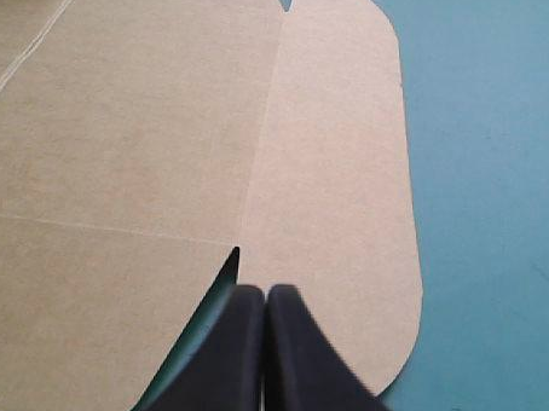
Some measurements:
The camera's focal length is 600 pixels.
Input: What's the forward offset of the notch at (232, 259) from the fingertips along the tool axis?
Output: Looks like 18.4 cm.
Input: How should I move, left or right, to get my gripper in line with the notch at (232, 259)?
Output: My answer: left.
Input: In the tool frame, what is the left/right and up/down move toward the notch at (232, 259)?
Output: The gripper should go 1.5 cm to the left and 8.7 cm down.
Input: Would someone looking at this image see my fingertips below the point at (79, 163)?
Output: Yes.
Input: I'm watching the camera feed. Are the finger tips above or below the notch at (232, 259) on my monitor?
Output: In the picture, the finger tips are below the notch at (232, 259).
